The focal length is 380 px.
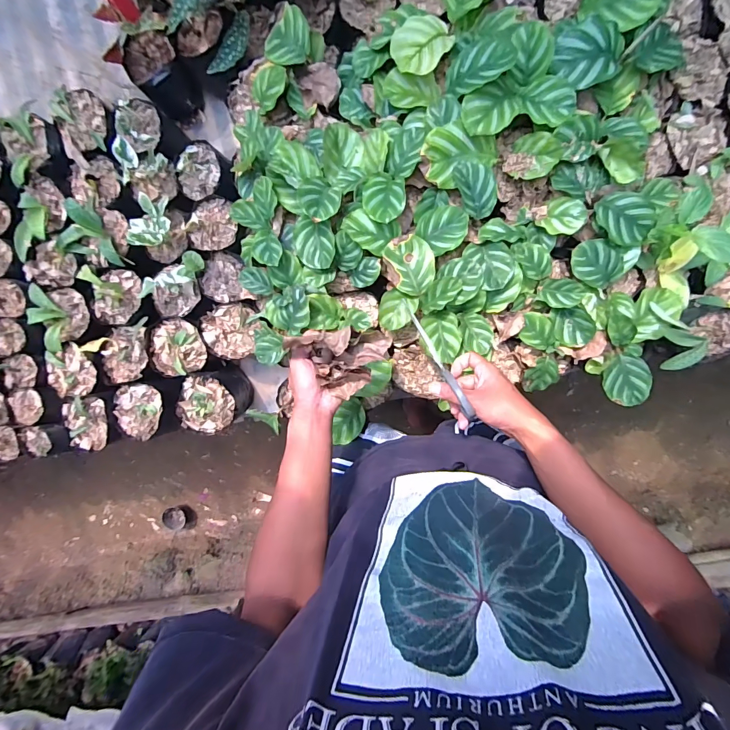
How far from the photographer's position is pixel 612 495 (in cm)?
42.5

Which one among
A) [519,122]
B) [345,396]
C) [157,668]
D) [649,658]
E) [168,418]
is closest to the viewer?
[649,658]

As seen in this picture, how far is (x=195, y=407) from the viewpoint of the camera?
2.646 ft

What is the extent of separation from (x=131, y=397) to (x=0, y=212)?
1.702 ft

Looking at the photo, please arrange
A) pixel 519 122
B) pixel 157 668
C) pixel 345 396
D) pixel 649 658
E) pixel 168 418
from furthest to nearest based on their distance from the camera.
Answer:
pixel 168 418 > pixel 519 122 > pixel 345 396 > pixel 157 668 > pixel 649 658

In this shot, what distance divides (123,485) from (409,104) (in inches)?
67.35

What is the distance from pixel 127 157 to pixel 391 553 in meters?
0.862

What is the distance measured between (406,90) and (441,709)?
2.706 ft

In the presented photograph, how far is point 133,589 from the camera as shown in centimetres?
141.3

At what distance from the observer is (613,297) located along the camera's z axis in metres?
0.687

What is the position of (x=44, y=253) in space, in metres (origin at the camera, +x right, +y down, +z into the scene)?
(-0.678, -0.236, 0.813)

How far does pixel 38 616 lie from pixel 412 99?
6.628ft

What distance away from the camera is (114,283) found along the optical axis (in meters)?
0.813

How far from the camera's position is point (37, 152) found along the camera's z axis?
2.657 feet

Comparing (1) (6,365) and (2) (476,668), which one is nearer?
(2) (476,668)

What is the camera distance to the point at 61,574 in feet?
5.140

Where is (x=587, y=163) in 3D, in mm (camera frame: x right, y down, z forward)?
(385, -349, 666)

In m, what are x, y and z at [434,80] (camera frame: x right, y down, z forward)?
(0.123, -0.506, 0.686)

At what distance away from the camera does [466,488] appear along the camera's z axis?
409 mm

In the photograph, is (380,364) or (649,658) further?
(380,364)

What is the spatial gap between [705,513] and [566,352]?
36.57 inches

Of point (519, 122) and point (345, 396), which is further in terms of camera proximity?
point (519, 122)

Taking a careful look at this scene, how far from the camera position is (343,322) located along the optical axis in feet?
2.429
